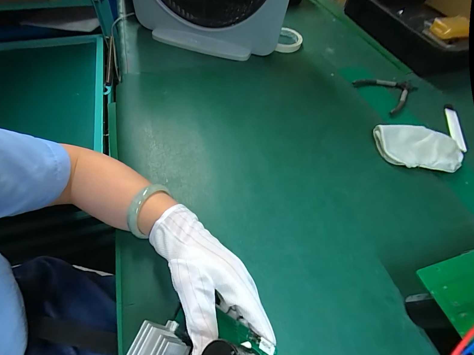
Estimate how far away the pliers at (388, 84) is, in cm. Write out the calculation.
Opposite edges: (356, 80), (398, 113)
True size across the view: about 12.1 cm
Apparent size = sqrt((398 - 356)^2 + (113 - 80)^2) = 53 px
Focal length: about 240 px
Depth = focal length * true size / apparent size = 240 * 12.1 / 53 = 54.8 cm
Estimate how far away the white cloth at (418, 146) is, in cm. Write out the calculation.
Opposite edges: (375, 143), (463, 153)
True size across the view: about 15.8 cm
Apparent size = sqrt((463 - 375)^2 + (153 - 143)^2) = 89 px
Depth = focal length * true size / apparent size = 240 * 15.8 / 89 = 42.6 cm
